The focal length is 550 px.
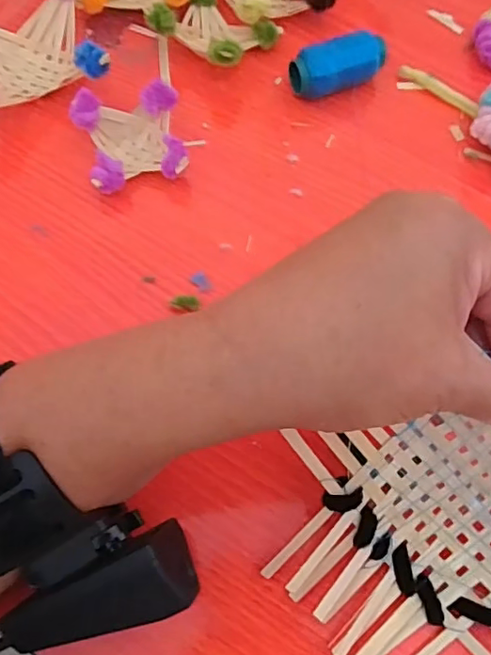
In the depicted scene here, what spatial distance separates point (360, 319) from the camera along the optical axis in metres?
0.157

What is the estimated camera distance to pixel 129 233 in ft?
1.006

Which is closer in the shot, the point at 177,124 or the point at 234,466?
the point at 234,466

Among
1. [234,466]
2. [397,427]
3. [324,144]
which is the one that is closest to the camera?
[397,427]

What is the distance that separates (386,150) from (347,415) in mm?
218

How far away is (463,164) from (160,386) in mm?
252

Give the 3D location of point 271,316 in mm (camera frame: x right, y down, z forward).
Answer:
(7, -3, 160)

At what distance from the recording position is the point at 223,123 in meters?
0.340

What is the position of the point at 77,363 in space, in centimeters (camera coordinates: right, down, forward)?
(-5.2, 1.2, 17.1)

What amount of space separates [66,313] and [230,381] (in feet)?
0.515

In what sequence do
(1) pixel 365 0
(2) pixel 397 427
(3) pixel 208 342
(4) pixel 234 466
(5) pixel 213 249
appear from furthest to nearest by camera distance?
1. (1) pixel 365 0
2. (5) pixel 213 249
3. (4) pixel 234 466
4. (2) pixel 397 427
5. (3) pixel 208 342

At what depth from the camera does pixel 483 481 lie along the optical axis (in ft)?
0.736

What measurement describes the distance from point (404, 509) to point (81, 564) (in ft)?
0.430

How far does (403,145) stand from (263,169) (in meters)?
0.083

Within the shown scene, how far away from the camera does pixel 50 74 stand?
350 millimetres

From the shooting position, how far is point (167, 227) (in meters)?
0.308

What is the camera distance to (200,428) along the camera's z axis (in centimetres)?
16.0

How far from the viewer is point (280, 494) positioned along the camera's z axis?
247 millimetres

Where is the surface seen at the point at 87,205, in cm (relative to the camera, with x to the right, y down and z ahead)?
(-8.9, -6.8, 31.5)

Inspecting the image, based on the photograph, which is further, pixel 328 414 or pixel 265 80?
pixel 265 80

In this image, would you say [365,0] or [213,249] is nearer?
[213,249]

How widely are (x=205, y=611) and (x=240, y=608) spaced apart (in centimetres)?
1.5

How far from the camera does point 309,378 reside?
0.510 feet
